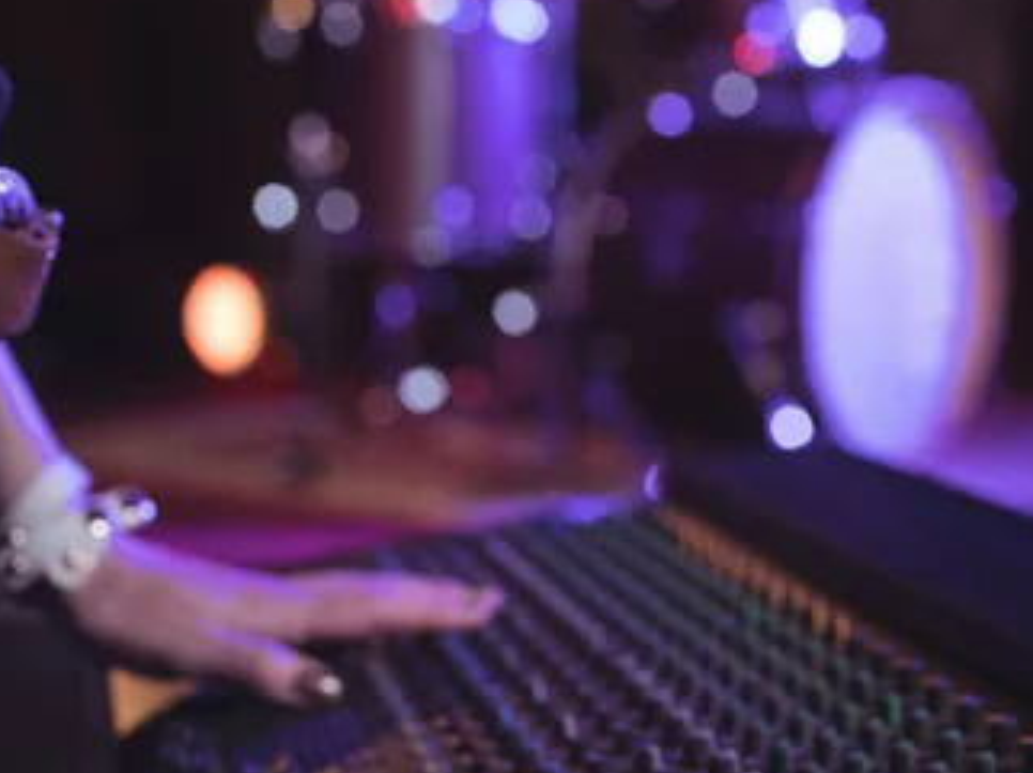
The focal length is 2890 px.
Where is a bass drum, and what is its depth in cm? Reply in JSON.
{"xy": [793, 271], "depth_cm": 382.0}
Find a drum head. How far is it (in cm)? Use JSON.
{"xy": [903, 274], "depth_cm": 423.1}
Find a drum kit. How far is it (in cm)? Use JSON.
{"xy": [652, 181], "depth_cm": 397.9}
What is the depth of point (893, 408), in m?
4.275
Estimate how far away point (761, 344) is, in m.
3.884
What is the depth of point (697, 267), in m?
3.936
